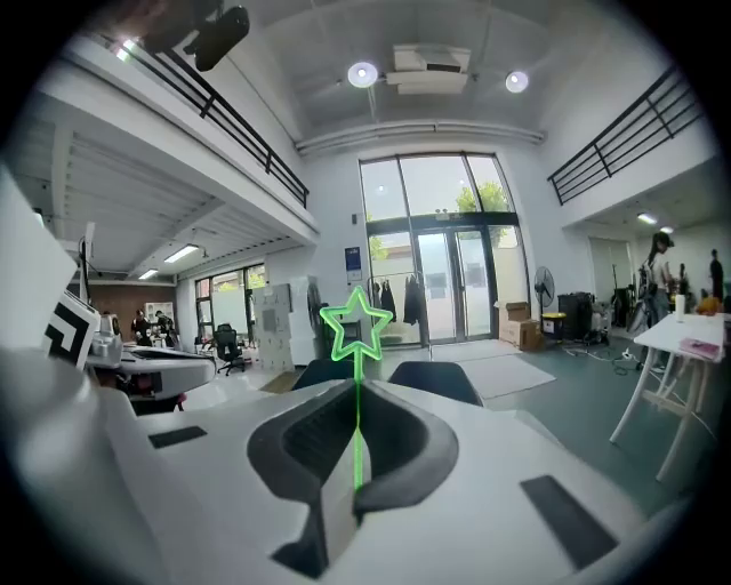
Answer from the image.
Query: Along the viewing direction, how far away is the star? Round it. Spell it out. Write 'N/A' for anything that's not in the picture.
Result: Ten feet.
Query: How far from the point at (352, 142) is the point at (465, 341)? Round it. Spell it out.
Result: Sixteen feet.
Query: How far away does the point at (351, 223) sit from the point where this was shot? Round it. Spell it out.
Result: Eleven feet.
